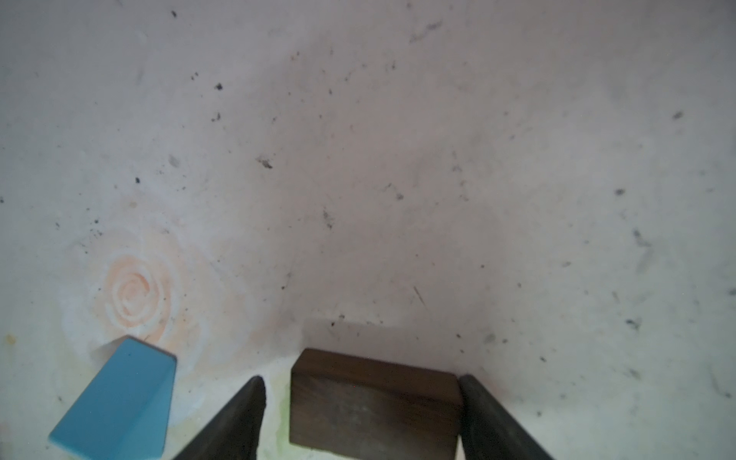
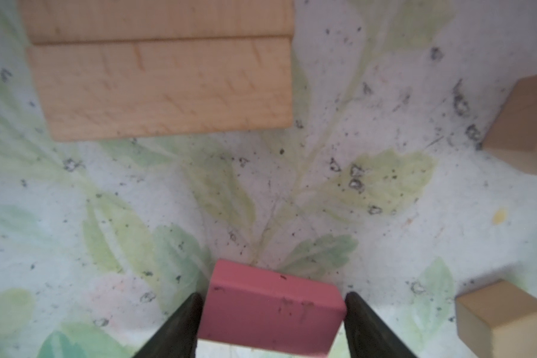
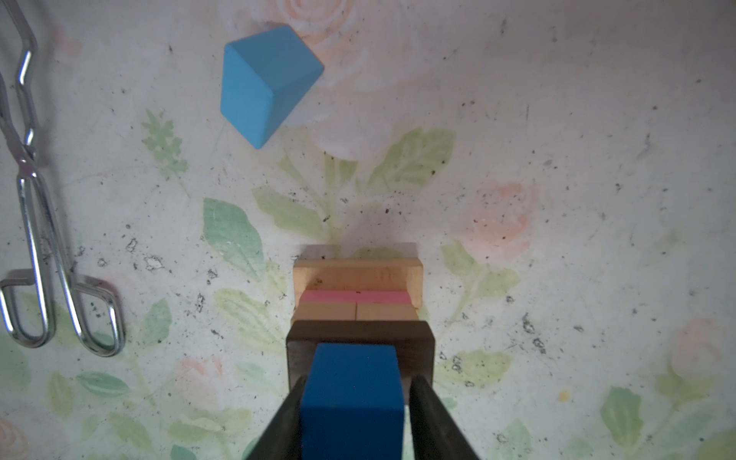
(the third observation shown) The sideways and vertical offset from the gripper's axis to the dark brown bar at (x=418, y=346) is 2.4 centimetres to the right and 0.8 centimetres up.
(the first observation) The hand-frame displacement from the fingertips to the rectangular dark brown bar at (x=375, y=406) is 0.6 centimetres to the right, 0.1 centimetres down and 0.5 centimetres back.
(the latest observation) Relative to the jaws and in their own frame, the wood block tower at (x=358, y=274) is 0.1 centimetres to the right, 0.6 centimetres up and 6.3 centimetres forward.
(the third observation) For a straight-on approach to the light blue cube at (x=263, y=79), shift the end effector 4.2 centimetres to the left and 9.7 centimetres up.
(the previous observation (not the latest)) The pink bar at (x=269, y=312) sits 8.3 centimetres from the camera.
